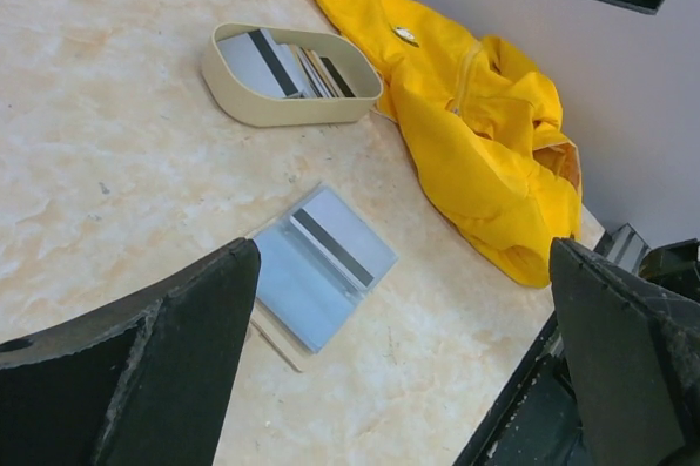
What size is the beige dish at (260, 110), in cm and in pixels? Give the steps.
Physical span ~ 19.5 cm
Edges: (201, 70), (382, 87)
Span in pixels = sqrt((382 - 201)**2 + (87 - 70)**2) = 182 px
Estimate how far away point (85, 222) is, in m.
0.333
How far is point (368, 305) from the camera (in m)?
0.425
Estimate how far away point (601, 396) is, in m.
0.108
